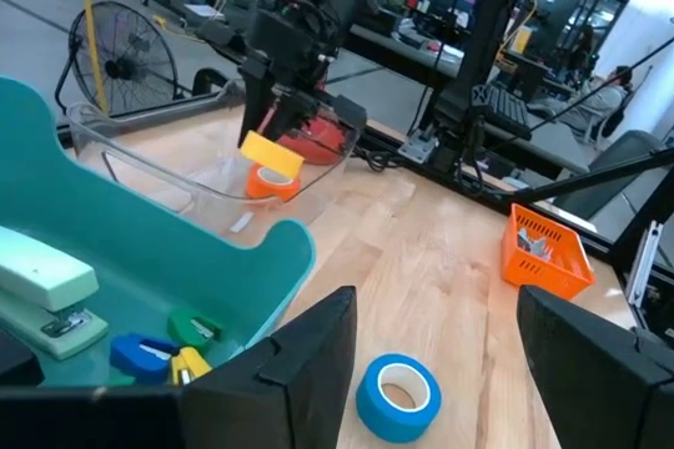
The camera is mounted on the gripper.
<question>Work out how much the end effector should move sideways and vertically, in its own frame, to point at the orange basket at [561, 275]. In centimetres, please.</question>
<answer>Shift 19.1 centimetres right and 17.1 centimetres down.</answer>
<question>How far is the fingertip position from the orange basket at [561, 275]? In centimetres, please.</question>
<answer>roughly 44.0 centimetres</answer>
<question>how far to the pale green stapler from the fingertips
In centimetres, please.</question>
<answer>Estimated at 24.2 centimetres.</answer>
